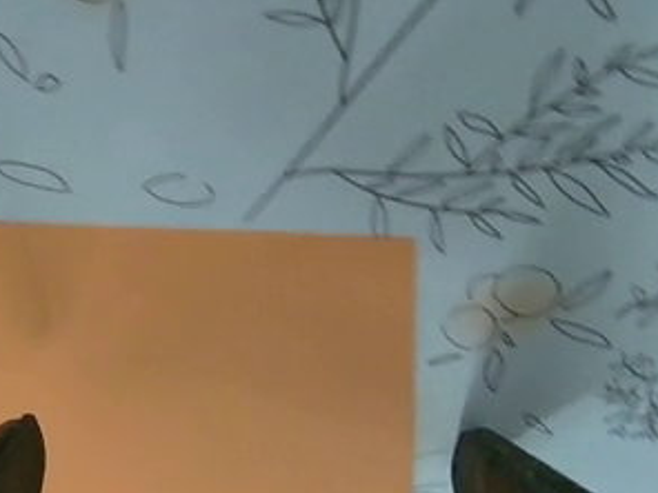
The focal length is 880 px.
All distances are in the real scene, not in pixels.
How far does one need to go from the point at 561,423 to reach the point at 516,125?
0.171 feet

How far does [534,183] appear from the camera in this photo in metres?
0.12

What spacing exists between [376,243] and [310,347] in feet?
0.08

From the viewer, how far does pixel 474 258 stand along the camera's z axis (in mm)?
132

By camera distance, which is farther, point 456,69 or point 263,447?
point 263,447

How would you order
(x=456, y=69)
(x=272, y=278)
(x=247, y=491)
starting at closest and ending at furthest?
1. (x=456, y=69)
2. (x=272, y=278)
3. (x=247, y=491)

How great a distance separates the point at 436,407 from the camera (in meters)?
0.15

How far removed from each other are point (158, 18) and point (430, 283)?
5.5 cm

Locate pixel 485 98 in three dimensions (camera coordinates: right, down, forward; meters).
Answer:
(0.021, -0.019, 0.120)

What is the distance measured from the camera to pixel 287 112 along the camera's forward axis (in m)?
0.13

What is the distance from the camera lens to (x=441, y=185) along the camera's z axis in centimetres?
12.7

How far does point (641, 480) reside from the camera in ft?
0.48

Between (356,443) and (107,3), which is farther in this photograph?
(356,443)

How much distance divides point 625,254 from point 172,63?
69 mm

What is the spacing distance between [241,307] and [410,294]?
0.03 meters

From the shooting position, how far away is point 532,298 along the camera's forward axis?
0.439 feet

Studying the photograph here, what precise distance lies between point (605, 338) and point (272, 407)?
5.7 centimetres

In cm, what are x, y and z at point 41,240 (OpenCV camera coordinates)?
(-4.8, -0.1, 14.4)

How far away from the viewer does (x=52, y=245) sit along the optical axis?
144 mm

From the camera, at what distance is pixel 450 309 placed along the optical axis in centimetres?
13.7

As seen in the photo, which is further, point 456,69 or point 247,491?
point 247,491

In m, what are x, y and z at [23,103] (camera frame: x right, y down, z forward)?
(-0.046, -0.022, 0.132)

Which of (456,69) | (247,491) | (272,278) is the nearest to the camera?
(456,69)
